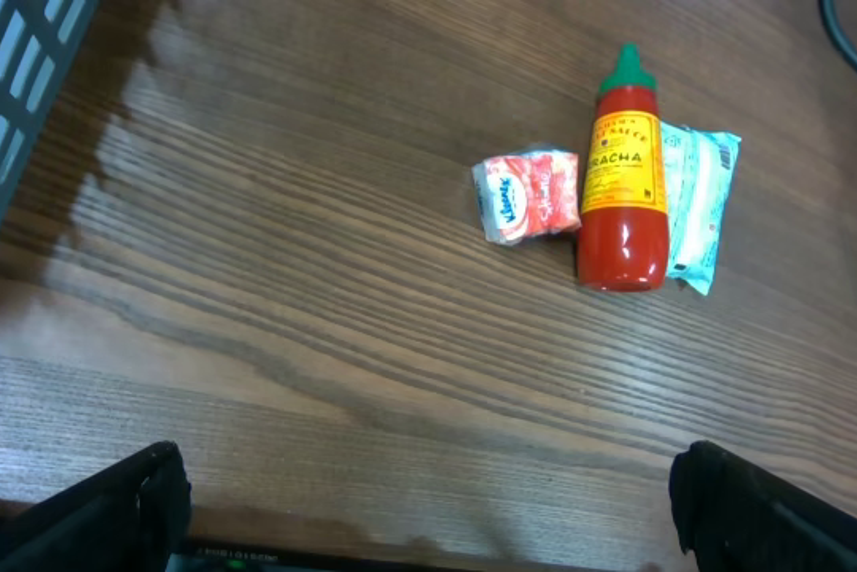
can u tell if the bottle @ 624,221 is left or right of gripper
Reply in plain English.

Confirmed: right.

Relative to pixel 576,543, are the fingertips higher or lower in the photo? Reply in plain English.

The fingertips are higher in the photo.

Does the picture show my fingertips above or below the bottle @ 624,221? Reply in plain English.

The fingertips appear below the bottle @ 624,221 in the picture.

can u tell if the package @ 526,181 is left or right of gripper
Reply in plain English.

Confirmed: right.

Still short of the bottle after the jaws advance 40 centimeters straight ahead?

No

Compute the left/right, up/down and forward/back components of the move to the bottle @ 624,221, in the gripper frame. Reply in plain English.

The gripper should go 12.2 centimeters to the right, 3.7 centimeters down and 24.9 centimeters forward.

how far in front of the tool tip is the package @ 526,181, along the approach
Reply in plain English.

Looks like 26.2 centimeters.

